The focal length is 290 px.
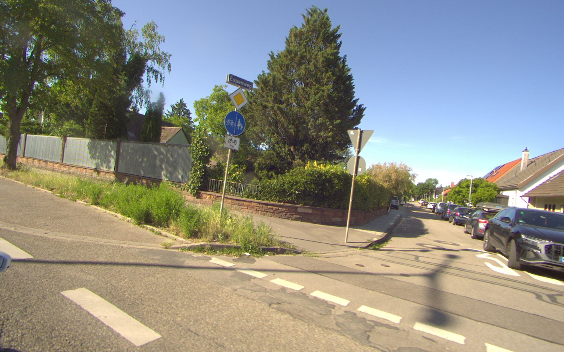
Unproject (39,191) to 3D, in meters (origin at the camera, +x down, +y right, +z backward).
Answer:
(0.25, -8.38, -9.95)

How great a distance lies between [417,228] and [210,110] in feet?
88.8

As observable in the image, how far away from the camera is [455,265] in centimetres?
753

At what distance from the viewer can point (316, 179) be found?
10622 millimetres

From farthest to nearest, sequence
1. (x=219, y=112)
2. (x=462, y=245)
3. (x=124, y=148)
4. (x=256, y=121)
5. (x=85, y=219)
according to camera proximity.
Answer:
1. (x=219, y=112)
2. (x=256, y=121)
3. (x=124, y=148)
4. (x=462, y=245)
5. (x=85, y=219)

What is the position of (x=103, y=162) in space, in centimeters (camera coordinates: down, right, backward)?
(-109, -968, -1564)

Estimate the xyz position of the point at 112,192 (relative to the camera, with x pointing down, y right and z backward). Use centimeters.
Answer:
(23, -505, -856)

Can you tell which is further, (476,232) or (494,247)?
(476,232)

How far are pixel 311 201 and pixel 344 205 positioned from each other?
1476mm

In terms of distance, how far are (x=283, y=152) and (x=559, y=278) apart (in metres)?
21.4

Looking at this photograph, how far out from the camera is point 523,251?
736cm

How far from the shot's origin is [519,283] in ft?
21.1

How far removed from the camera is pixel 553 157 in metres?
33.1

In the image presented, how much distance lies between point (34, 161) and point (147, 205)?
19260 millimetres

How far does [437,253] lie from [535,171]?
3327 cm

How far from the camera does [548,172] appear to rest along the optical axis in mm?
31435

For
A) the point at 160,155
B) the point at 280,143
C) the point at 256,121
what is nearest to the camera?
the point at 160,155

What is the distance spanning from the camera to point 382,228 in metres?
13.2

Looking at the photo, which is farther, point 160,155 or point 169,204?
point 160,155

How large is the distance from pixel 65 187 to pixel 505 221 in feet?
46.2

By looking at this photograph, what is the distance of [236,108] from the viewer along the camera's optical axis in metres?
7.20

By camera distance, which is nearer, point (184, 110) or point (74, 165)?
point (74, 165)

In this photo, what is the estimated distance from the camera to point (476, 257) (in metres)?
9.06
